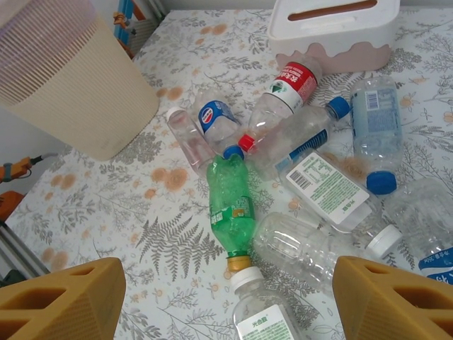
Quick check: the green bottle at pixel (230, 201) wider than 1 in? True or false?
true
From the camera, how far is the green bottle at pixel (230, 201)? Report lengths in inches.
14.7 in
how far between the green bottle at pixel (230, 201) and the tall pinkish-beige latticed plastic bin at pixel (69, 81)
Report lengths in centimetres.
32.1 cm
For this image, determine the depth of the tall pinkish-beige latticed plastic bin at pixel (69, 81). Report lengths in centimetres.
44.0 cm
